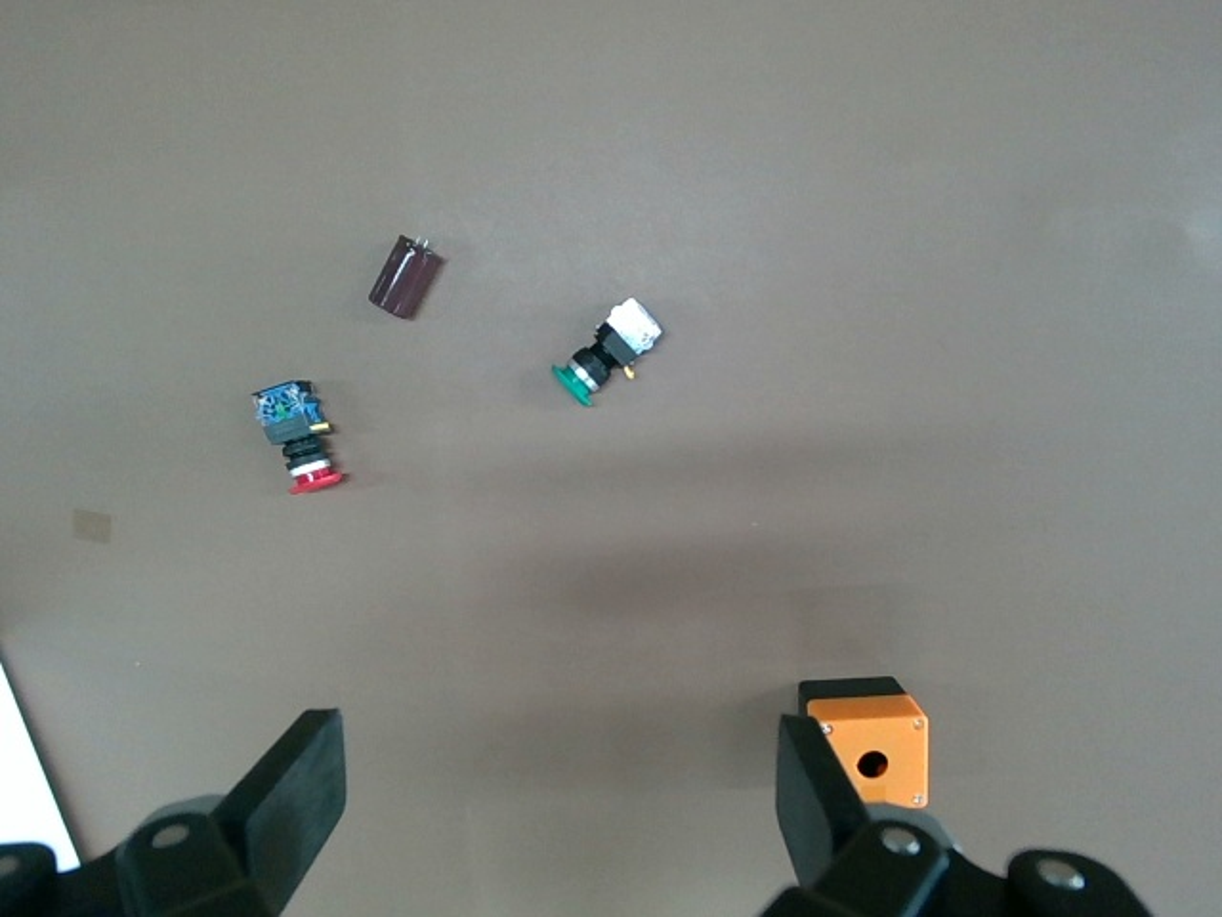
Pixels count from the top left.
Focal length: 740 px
Were the wrist camera rolled upside down about its lens axis, would the dark cylinder at pixel x=405, y=279 show up to the left or right of the green button at pixel x=606, y=358?
right
From the camera's view, the space between the dark cylinder at pixel x=405, y=279 and the green button at pixel x=606, y=358 lies on which side of the green button at pixel x=606, y=358, left or right?
left
